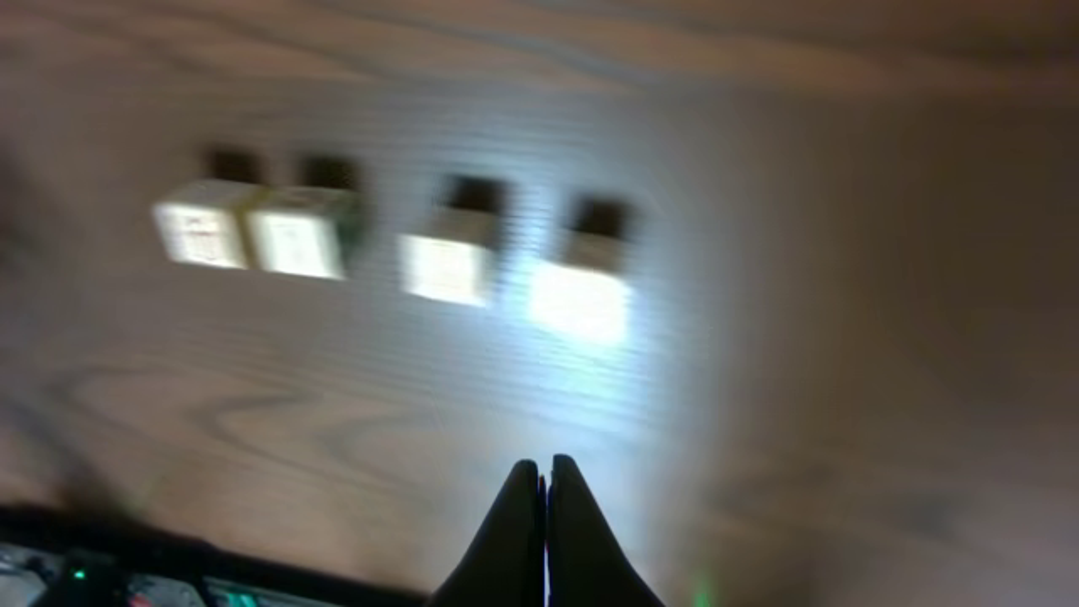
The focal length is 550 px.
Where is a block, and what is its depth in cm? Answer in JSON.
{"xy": [199, 213], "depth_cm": 23.0}
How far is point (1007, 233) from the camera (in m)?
0.20
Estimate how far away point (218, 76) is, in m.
0.23
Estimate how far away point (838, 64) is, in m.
0.18
